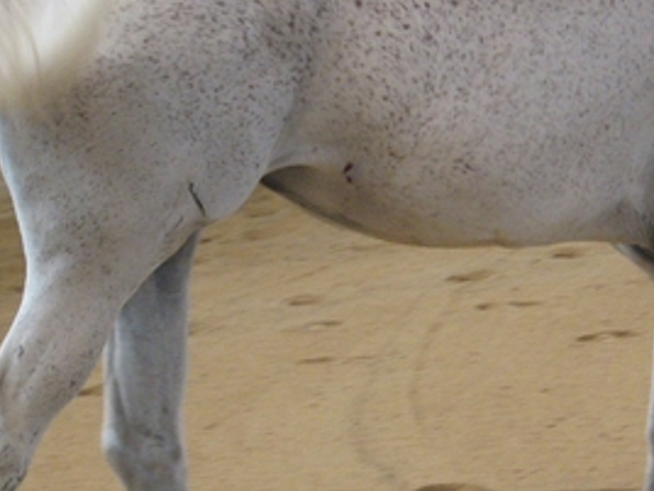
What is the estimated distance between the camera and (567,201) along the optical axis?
3.62 m

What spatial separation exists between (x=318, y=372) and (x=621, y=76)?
9.03ft

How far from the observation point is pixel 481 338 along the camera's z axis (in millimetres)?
6496

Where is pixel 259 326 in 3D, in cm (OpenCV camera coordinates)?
(-25, 30, 683)

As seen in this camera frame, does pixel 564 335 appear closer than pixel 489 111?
No

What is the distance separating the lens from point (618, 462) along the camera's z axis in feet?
17.2

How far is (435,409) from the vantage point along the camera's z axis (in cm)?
573

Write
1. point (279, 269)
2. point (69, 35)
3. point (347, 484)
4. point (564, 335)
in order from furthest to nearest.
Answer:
point (279, 269) > point (564, 335) > point (347, 484) > point (69, 35)

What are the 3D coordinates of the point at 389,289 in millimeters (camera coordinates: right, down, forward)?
(248, 175, 7291)

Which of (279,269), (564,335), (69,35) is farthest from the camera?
(279,269)

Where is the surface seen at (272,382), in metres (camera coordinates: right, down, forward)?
(-0.18, 0.45, 6.09)

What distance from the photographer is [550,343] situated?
21.0 ft

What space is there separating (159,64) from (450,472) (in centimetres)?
224

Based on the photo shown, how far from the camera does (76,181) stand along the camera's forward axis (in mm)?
3220

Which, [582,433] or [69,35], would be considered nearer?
[69,35]

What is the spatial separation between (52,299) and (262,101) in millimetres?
510

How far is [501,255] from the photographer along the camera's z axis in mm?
7787

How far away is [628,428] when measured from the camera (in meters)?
5.54

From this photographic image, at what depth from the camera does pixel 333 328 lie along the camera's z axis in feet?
22.1

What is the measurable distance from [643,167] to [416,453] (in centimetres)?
183

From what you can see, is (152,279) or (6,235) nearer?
(152,279)

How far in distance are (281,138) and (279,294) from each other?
3.94 metres

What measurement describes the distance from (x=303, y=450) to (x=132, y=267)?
2.22m
